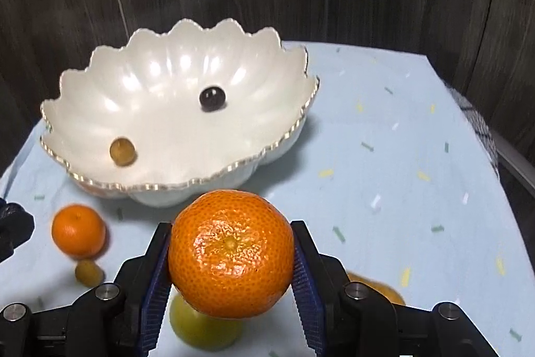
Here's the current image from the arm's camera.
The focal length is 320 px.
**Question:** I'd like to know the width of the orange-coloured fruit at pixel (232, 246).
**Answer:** 4.0 cm.

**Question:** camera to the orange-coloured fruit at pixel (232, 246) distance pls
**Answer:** 9.2 cm.

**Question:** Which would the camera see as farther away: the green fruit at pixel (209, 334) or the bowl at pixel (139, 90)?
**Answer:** The bowl.

